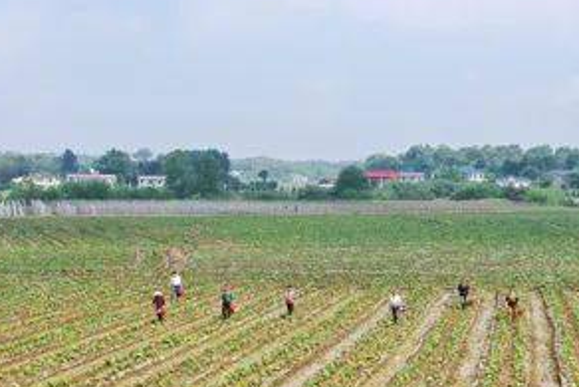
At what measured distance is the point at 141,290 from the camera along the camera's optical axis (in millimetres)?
41123

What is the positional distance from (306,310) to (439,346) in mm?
9072

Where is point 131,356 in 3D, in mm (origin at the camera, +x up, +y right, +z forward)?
(-4677, -4523, 25440)

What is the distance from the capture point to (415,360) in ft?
80.0

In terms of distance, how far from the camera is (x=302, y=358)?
2520cm

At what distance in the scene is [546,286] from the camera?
40.7 meters

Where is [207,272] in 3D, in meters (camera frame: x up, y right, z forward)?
(-4.42, -4.55, 49.38)

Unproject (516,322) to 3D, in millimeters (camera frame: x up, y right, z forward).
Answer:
(-4515, 7956, 30742)

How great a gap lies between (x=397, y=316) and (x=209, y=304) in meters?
8.57

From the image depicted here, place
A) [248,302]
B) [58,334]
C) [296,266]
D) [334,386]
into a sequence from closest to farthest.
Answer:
[334,386], [58,334], [248,302], [296,266]

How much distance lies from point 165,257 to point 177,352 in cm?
3306

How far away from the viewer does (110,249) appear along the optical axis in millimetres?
65267

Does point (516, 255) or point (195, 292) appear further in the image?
point (516, 255)

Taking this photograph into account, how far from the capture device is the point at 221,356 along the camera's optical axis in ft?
83.4

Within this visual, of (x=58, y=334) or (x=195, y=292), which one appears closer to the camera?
(x=58, y=334)

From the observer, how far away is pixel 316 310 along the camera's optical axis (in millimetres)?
34562

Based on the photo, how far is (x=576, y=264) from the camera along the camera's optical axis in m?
50.5

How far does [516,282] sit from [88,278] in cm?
2169

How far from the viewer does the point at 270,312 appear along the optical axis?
3415 centimetres

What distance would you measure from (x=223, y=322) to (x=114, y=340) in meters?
4.71

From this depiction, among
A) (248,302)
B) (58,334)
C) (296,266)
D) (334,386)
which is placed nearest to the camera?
(334,386)

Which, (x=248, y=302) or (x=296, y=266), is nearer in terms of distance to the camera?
(x=248, y=302)

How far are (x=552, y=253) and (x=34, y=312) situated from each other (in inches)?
1420
